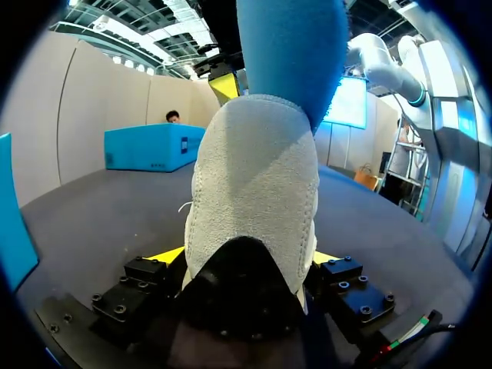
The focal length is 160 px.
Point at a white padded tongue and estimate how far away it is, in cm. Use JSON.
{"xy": [257, 180], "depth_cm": 7.0}
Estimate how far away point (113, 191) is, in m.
0.258
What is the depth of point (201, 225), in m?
0.073
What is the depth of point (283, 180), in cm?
7.0
